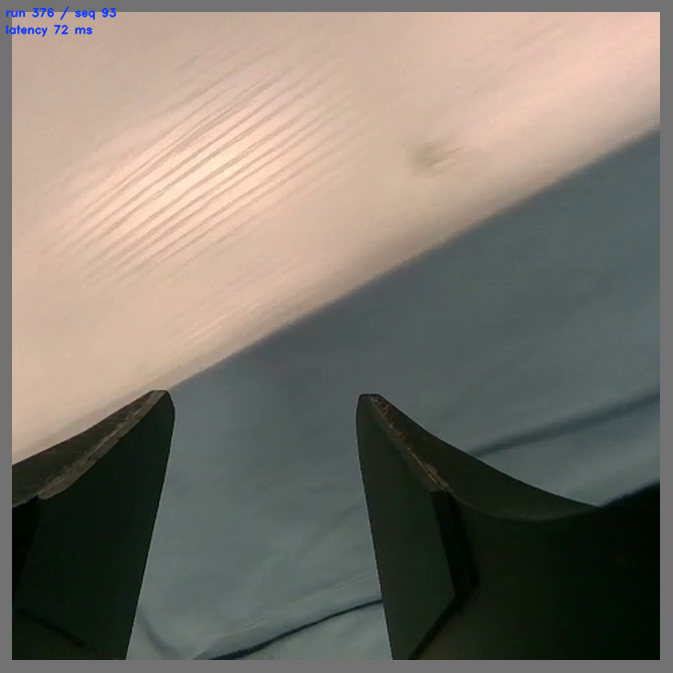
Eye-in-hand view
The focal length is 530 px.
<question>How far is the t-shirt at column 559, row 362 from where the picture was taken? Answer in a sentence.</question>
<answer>The image puts the t-shirt at column 559, row 362 at a depth of 18.7 cm.</answer>
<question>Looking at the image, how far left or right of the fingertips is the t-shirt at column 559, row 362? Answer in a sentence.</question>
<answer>To line the gripper up with the t-shirt at column 559, row 362, it needs to move 10.4 cm right.</answer>
